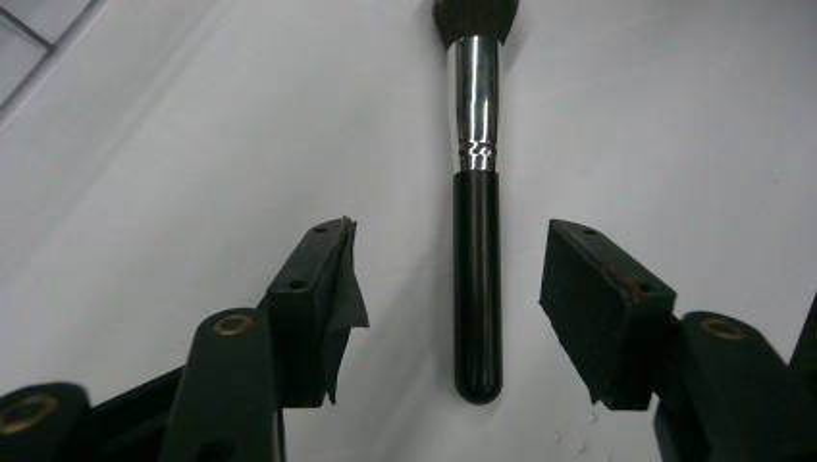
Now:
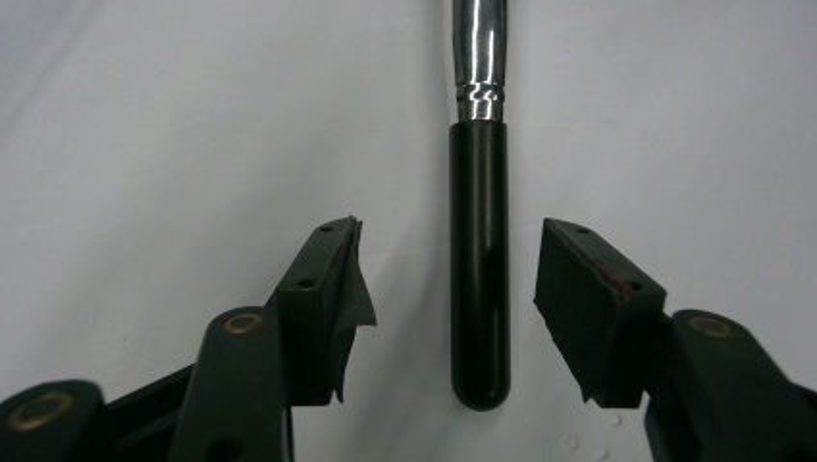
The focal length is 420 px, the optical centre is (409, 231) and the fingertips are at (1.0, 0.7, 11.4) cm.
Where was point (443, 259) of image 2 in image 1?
[447, 280]
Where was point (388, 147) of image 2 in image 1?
[402, 190]
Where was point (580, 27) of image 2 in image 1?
[557, 98]
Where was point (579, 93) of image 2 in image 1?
[556, 149]
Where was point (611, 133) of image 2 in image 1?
[584, 181]
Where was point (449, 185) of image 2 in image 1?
[452, 221]
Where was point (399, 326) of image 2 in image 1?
[406, 335]
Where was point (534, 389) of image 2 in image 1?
[522, 388]
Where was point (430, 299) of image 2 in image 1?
[435, 313]
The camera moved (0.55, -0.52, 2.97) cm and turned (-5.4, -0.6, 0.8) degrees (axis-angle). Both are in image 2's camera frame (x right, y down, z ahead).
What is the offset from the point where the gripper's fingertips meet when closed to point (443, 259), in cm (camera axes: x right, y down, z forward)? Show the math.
Match in image 1: (447, 280)
Lens distortion: small
Corrected for the turn = (447, 280) rotated by (5.4, 0.6, -0.8) degrees = (452, 240)
Parallax in y = 240 - 259 = -19 px
Pixels from centre = 240 - 231 = 9 px
Depth = (focal length · move down - pixels from centre · move ahead) / parallax = (420 · (-0.52) - 9 · 2.97) / (-19) = (-218.4 - 26.73) / (-19) = -245.13 / (-19) = 12.9 cm
Right of the camera = (x - centre x) · depth / focal length = (443 - 409) · 12.9 / 420 = 1.0 cm
Down from the camera = (y - centre y) · depth / focal length = (259 - 231) · 12.9 / 420 = 0.9 cm
Offset = (right, down, depth) - fingertips = (1.0, 0.9, 12.9) - (1.0, 0.7, 11.4) = (0.0, 0.2, 1.5) cm
Would the fingertips close on that exact spot? maybe
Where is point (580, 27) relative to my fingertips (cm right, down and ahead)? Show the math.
Match in image 1: (557, 98)
Lens distortion: small
Corrected for the turn = (557, 98) rotated by (5.4, 0.6, -0.8) degrees = (565, 50)
Parallax in y = 50 - 27 = 23 px
Pixels from centre = 50 - 231 = -181 px
Depth = (focal length · move down - pixels from centre · move ahead) / parallax = (420 · (-0.52) - (-181) · 2.97) / 23 = (-218.4 - (-537.57)) / 23 = 319.17 / 23 = 13.9 cm
Right of the camera = (x - centre x) · depth / focal length = (580 - 409) · 13.9 / 420 = 5.7 cm
Down from the camera = (y - centre y) · depth / focal length = (27 - 231) · 13.9 / 420 = -6.8 cm
Offset = (right, down, depth) - fingertips = (5.7, -6.8, 13.9) - (1.0, 0.7, 11.4) = (4.7, -7.5, 2.5) cm
Would the fingertips close on that exact spot? no
